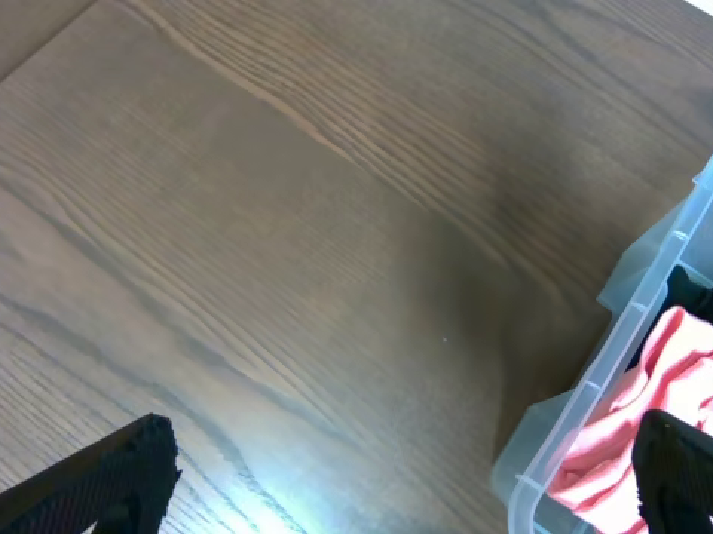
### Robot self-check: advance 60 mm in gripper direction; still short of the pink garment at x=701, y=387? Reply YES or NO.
YES

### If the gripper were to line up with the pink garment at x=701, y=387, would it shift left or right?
right

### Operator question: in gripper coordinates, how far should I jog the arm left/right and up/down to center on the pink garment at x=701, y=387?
right by 161 mm / down by 94 mm

